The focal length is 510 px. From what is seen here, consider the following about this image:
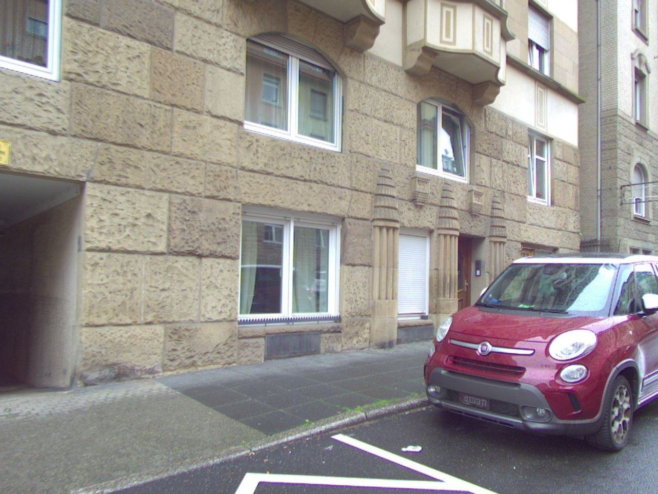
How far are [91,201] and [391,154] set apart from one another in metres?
5.31

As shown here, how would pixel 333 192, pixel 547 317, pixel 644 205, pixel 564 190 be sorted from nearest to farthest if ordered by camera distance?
pixel 547 317
pixel 333 192
pixel 564 190
pixel 644 205

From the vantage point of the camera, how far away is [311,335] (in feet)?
26.8

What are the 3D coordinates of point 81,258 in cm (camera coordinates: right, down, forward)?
(-289, 13, 591)

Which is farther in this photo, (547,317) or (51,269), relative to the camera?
(51,269)

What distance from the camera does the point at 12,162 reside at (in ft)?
17.5

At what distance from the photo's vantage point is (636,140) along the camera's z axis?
1770 centimetres

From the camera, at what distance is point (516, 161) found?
1236 cm

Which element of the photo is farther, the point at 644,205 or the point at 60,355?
the point at 644,205

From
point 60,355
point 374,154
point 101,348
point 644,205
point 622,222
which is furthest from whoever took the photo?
point 644,205

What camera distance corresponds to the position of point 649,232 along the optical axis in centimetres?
1832

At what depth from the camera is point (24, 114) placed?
5.47 m

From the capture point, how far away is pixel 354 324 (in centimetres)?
855

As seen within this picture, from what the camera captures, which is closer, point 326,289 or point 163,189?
point 163,189

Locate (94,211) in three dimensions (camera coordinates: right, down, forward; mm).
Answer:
(-2723, -390, 5892)

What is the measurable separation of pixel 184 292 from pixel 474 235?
7.31 m

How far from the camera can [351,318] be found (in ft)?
27.9

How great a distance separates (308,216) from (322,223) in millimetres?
325

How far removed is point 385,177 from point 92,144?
4950 millimetres

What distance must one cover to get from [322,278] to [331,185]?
5.38ft

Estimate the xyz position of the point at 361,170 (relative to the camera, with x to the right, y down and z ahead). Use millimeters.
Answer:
(547, -1246, 8748)

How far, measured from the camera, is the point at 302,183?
312 inches

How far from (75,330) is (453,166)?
8.52 metres
